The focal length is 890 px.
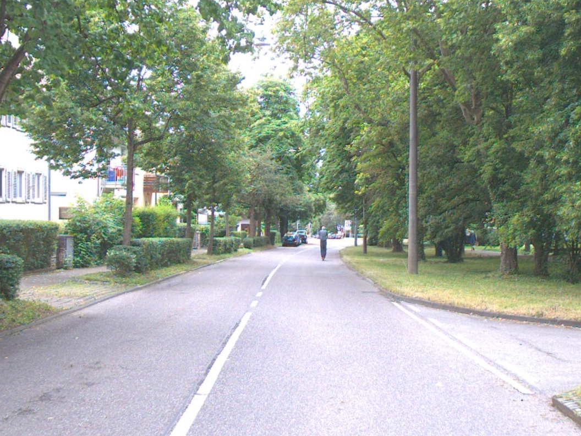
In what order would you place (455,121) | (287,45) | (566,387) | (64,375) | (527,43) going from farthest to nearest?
(287,45), (455,121), (527,43), (64,375), (566,387)

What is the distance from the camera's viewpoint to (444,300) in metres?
19.5

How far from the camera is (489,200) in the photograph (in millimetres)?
32368

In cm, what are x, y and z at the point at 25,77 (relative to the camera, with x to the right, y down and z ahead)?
(-543, -273, 1842)

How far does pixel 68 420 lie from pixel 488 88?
20523mm

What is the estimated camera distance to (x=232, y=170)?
135ft

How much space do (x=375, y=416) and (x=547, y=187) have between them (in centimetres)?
1588

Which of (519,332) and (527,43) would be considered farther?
(527,43)

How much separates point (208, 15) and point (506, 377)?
24.0ft

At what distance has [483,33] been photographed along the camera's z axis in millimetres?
24535

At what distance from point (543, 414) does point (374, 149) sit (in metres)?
39.6

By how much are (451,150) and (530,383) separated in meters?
25.1

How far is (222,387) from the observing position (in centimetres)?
890

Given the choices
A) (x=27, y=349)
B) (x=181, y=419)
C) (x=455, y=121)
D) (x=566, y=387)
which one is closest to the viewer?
(x=181, y=419)

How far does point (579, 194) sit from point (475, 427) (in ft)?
41.6

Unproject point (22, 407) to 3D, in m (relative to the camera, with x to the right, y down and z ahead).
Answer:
(-2.34, 1.58, 7.81)

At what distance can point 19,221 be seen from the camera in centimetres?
3109

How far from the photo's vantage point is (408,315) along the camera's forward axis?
17356 millimetres

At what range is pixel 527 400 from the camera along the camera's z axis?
8.20 meters

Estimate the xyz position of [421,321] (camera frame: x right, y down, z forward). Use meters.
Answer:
(2.39, 1.79, 16.05)

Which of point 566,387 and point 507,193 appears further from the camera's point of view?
point 507,193

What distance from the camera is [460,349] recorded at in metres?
12.0

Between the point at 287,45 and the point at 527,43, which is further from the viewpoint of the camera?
the point at 287,45
